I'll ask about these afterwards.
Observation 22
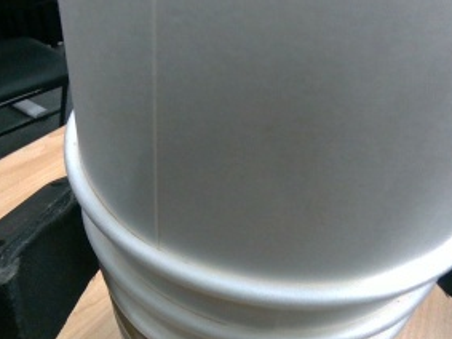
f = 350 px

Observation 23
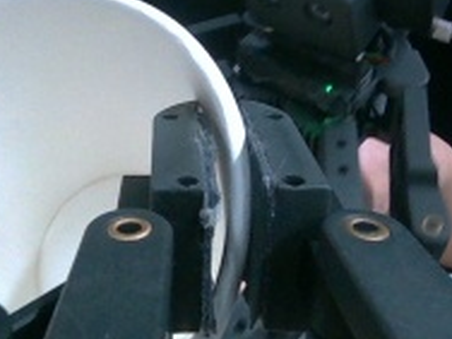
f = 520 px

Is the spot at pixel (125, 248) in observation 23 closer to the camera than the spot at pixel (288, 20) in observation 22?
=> no
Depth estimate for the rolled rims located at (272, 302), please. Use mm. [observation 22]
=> 46
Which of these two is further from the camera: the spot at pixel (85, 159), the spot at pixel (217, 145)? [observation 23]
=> spot at pixel (85, 159)
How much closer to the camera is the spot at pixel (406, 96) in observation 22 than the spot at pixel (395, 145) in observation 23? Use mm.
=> 130
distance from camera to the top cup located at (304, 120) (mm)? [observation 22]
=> 35
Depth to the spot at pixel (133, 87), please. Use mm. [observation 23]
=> 149
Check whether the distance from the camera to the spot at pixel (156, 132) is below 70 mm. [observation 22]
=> yes
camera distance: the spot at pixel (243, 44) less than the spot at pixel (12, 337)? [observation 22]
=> yes
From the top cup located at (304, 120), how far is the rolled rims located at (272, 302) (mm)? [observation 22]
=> 25
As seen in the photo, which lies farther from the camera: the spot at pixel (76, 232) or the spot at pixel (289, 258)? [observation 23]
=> spot at pixel (76, 232)
